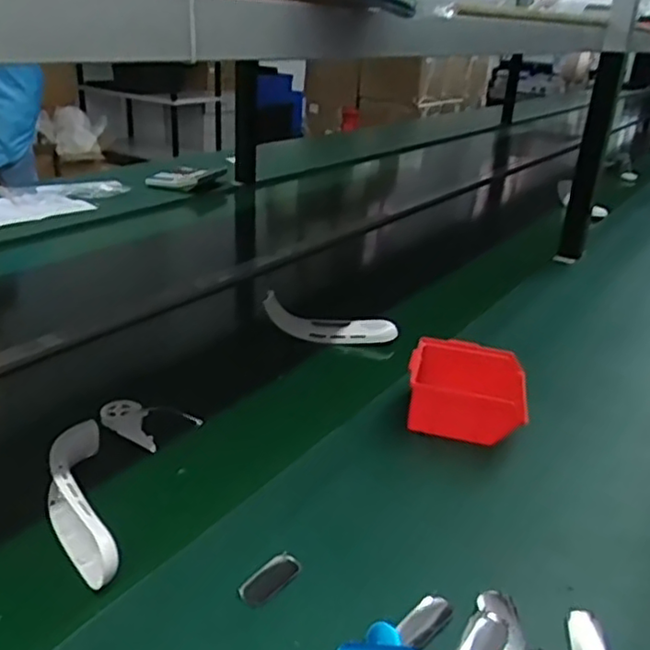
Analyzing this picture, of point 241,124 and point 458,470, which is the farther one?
point 241,124

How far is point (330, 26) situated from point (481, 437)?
0.44m

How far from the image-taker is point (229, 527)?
591 mm

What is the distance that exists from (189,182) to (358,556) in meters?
1.22

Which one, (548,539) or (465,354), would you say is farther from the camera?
(465,354)

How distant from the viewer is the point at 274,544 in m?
0.57

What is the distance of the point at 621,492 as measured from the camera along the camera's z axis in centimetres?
67.5

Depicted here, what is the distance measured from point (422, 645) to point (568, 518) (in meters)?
0.23

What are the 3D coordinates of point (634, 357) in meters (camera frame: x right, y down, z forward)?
(0.438, 0.046, 0.937)

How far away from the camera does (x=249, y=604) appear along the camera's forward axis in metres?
0.52

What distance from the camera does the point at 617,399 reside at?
2.661 feet

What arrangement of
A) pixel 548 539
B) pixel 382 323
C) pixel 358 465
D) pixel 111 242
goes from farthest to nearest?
pixel 111 242
pixel 382 323
pixel 358 465
pixel 548 539

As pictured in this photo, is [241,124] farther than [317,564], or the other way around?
[241,124]

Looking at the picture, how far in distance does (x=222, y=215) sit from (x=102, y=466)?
1174 millimetres

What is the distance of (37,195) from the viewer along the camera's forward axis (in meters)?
1.49

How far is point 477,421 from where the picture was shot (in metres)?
0.72

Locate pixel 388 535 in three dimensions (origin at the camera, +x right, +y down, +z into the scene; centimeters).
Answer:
(5.8, 19.3, 60.7)

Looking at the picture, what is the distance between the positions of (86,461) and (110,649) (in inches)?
8.96

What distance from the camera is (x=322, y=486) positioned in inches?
25.31

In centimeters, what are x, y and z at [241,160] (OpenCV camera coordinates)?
(-20.9, -41.3, 166.6)

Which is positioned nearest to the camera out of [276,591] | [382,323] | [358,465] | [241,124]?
[276,591]

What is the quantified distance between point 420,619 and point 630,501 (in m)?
0.29

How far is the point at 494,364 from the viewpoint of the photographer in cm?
77.3
